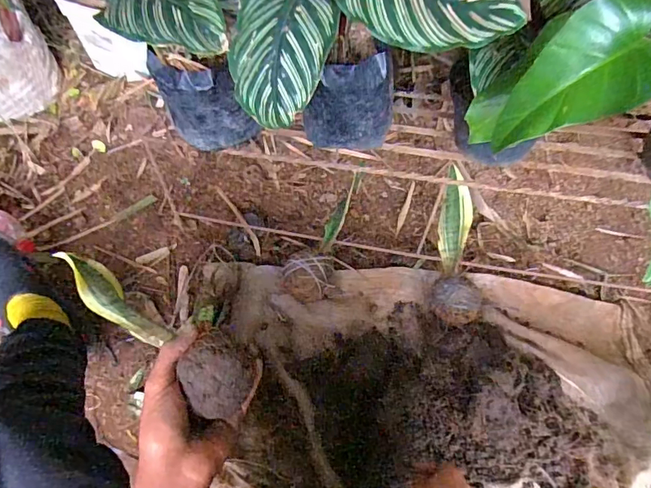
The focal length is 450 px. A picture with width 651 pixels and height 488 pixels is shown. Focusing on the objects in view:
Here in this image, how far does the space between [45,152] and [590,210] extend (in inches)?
52.34

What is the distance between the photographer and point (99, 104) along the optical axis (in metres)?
1.247

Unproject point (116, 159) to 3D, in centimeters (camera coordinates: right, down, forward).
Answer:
(-52.1, -21.0, 113.0)

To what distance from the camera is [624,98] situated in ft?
1.405

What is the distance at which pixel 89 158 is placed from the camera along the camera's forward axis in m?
1.127

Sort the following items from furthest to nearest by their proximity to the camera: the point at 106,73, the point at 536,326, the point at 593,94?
the point at 106,73
the point at 536,326
the point at 593,94

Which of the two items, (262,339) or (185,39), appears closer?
(185,39)

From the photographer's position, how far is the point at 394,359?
803mm

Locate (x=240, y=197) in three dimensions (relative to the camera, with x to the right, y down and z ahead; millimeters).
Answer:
(-198, -110, 1060)

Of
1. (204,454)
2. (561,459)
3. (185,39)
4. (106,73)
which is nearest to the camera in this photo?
(204,454)

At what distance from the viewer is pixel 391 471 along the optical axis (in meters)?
0.703

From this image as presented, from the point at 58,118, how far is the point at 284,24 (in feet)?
3.284

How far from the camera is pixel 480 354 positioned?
2.463ft

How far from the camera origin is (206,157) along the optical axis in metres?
1.122

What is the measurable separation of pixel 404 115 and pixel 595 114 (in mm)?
822

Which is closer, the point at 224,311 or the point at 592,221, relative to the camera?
the point at 224,311

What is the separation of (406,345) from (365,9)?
0.576 meters

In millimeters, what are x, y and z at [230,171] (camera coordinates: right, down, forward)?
(-232, -175, 1101)

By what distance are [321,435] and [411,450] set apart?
0.147 m

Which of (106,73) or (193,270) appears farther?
(106,73)

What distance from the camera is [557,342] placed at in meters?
0.818

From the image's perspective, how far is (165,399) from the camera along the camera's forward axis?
36.1 cm

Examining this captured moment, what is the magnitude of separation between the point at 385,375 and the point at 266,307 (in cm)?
26.0
